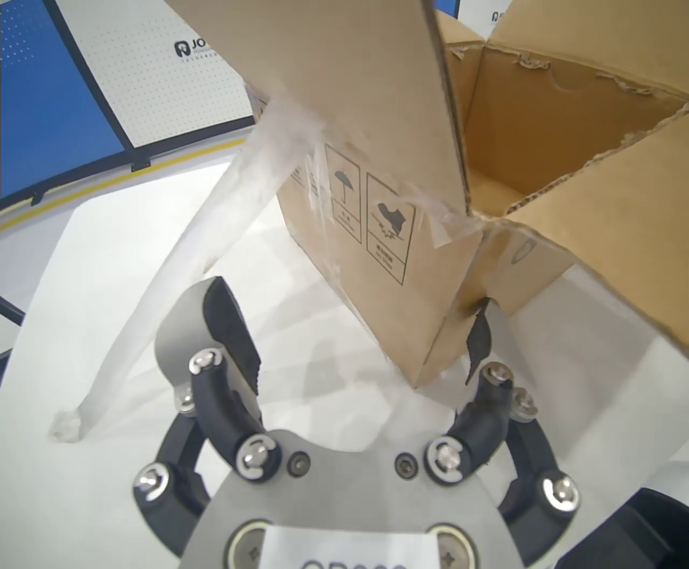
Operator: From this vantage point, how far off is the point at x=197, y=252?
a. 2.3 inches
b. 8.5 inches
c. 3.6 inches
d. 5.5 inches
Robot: d
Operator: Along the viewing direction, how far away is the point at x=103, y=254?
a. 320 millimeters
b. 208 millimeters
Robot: a
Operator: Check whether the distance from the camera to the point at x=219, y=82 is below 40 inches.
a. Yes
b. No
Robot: b
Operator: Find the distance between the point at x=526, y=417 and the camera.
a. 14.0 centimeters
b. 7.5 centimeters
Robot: b
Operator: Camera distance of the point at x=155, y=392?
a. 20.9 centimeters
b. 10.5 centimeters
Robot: a
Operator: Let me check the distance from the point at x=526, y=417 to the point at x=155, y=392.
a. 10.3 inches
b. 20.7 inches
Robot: a
